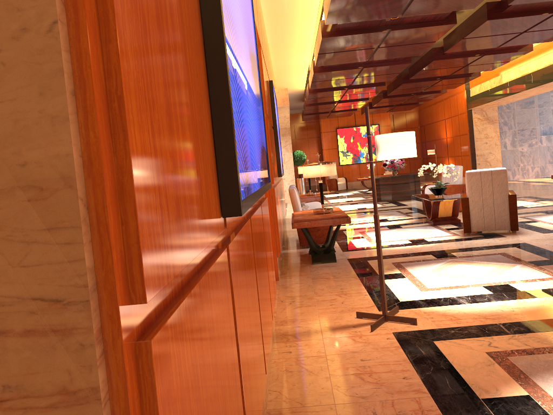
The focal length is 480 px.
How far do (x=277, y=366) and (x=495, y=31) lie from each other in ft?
25.0

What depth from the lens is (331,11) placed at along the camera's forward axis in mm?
6413

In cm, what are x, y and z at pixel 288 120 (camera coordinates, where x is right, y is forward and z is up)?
(38, 1491, 212)

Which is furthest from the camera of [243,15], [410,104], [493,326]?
[410,104]

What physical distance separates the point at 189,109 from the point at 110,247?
0.51 metres

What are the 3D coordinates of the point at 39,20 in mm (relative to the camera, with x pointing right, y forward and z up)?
(-279, 564, 197)

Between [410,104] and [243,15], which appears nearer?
[243,15]

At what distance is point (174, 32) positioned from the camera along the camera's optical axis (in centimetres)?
97

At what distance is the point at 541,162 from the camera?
17512mm

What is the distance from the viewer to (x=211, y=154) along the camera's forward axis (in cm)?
129

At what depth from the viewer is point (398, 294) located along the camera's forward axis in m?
4.38

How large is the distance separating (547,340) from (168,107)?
3.12 m

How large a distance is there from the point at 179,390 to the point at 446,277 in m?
4.52

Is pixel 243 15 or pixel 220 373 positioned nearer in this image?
pixel 220 373

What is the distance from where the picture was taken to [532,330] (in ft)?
10.6

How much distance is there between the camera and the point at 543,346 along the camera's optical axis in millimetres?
2968

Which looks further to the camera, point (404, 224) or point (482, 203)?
point (404, 224)

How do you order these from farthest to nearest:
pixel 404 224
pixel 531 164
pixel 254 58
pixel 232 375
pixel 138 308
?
1. pixel 531 164
2. pixel 404 224
3. pixel 254 58
4. pixel 232 375
5. pixel 138 308

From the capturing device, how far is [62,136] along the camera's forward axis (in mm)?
570

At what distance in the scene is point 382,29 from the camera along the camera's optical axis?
7.69m

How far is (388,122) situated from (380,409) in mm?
20693

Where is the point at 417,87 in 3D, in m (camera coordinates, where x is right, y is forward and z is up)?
(4.20, 14.30, 3.02)

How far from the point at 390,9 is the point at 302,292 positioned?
414 cm
